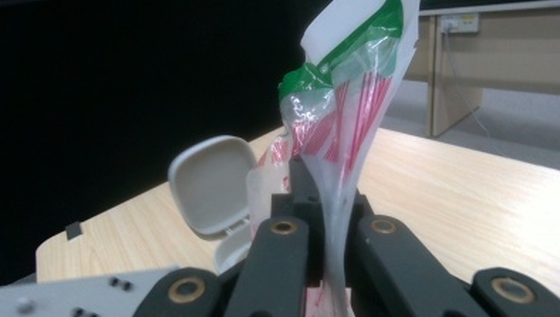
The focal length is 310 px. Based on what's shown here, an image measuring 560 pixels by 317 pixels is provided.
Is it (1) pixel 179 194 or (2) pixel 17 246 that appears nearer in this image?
(1) pixel 179 194

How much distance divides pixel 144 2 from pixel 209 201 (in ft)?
1.57

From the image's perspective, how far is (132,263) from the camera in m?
0.41

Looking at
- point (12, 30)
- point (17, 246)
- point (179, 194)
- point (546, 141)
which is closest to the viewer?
point (179, 194)

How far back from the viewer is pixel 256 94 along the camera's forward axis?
2.361 feet

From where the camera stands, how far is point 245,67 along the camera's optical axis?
2.258ft

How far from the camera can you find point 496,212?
0.36 meters

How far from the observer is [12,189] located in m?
0.53

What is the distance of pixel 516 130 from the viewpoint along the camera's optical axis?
176.3cm

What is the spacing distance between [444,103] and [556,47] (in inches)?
21.61

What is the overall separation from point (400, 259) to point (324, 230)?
2.3 cm

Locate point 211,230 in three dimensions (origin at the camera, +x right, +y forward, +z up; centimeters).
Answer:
(-5.7, 25.8, -6.0)

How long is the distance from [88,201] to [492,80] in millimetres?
1740

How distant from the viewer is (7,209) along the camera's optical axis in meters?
0.53

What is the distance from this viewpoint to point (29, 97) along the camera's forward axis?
50.7cm

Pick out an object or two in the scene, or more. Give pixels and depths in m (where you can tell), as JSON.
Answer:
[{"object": "film", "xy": [347, 97]}, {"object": "lid", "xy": [211, 182], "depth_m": 0.254}]

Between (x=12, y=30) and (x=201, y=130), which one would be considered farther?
(x=201, y=130)

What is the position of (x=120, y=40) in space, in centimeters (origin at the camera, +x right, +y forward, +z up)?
(-28.6, 55.3, 21.2)
